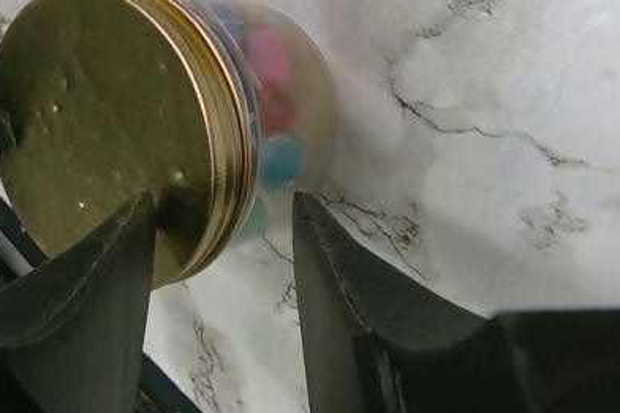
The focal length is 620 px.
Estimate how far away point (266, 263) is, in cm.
21.8
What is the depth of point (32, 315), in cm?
7.8
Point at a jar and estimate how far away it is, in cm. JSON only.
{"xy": [136, 86], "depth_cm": 14.8}
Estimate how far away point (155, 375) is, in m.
0.26
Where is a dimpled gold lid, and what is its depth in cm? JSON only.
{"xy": [97, 84], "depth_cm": 15.6}
